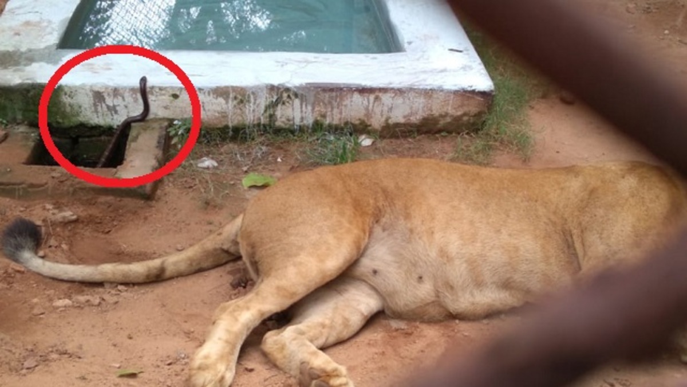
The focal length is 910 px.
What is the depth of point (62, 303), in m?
4.035
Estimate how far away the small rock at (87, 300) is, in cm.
407.4
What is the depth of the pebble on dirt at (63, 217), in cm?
466.0
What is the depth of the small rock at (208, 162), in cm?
525.0
